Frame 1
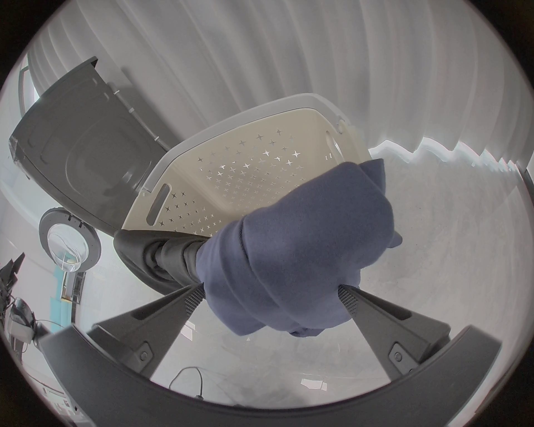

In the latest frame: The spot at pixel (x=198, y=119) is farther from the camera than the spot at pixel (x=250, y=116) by 343 mm.
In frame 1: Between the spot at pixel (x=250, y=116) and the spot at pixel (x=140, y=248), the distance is 279 mm.
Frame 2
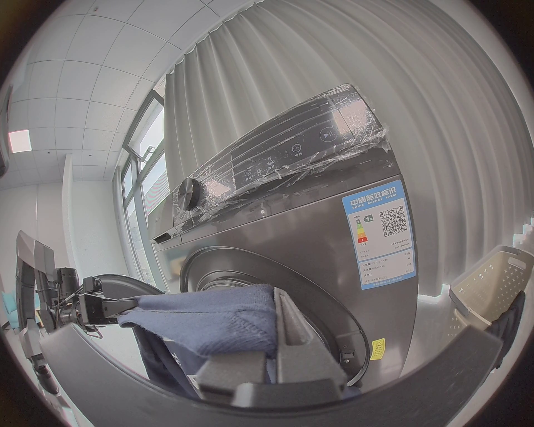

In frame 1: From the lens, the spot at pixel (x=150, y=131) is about 410 mm away.
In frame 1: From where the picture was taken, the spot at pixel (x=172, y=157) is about 301 mm away.
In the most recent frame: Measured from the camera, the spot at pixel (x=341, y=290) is 148 mm away.
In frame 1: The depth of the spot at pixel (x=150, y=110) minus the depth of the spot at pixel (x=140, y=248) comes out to 266 mm.
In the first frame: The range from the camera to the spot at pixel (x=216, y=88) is 431 mm.
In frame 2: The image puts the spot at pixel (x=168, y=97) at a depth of 1146 mm.
